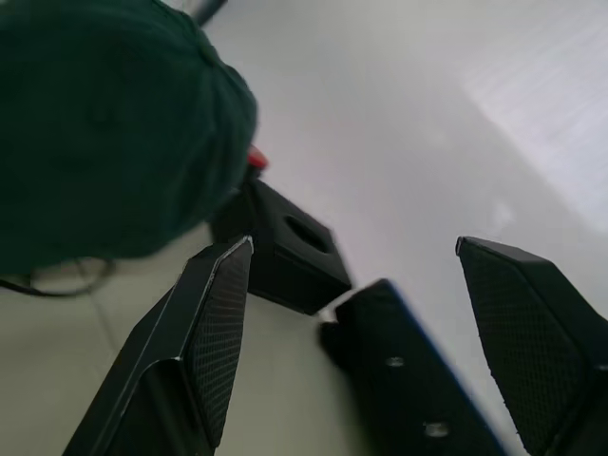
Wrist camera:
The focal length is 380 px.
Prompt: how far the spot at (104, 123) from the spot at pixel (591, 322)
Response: A string stretched from the spot at (104, 123) to the spot at pixel (591, 322) would measure 20 centimetres.

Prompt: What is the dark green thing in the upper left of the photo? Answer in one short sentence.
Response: It is a rounded, blurry dark green item that looks like fabric, possibly a cap.

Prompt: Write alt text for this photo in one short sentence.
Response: A blurry view between two black gripper fingers shows a dark green item and black objects on a pale surface.

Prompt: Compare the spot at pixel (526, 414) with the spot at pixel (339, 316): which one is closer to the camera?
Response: From the camera's viewpoint, the closer of the spot at pixel (526, 414) and the spot at pixel (339, 316) is the spot at pixel (526, 414).

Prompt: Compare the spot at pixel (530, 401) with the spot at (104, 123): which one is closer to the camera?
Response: From the camera's viewpoint, the closer of the spot at pixel (530, 401) and the spot at (104, 123) is the spot at pixel (530, 401).

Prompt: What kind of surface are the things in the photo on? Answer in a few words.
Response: A smooth, pale surface

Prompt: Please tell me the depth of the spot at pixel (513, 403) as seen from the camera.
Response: The camera is separated from the spot at pixel (513, 403) by 8 centimetres.

